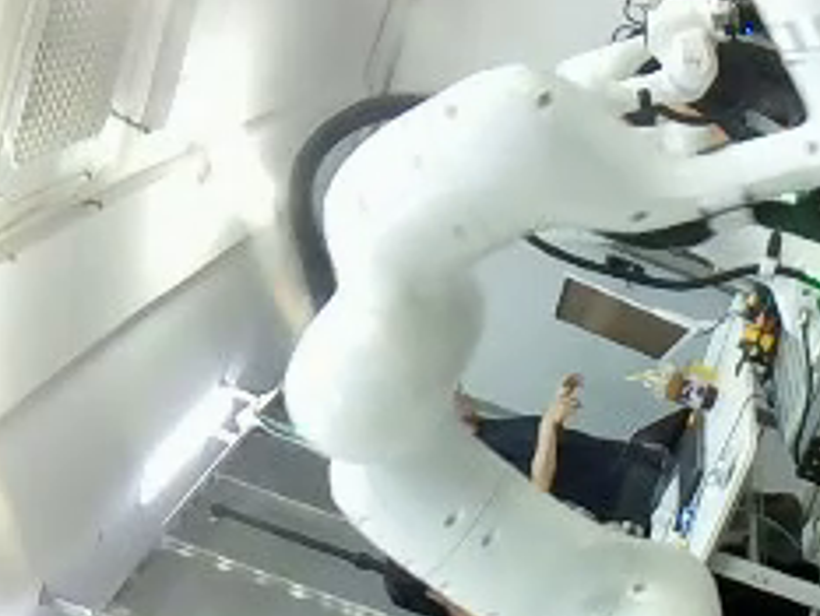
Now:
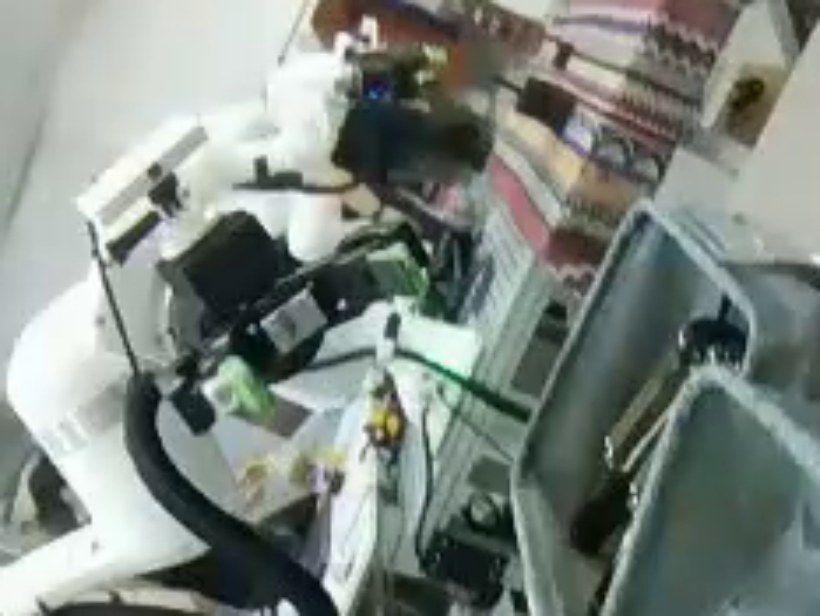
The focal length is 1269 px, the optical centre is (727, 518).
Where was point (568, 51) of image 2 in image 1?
out of view
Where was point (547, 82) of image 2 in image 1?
out of view
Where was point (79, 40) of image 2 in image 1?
out of view
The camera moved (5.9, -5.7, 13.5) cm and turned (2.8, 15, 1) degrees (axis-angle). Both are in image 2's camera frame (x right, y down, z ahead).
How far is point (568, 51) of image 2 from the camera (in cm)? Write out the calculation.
Match in image 1: out of view, so can't triangulate
Depth by eye ≈ 241.9 cm
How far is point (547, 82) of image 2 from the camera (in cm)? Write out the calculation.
Match in image 1: out of view, so can't triangulate
Depth by eye ≈ 248.7 cm
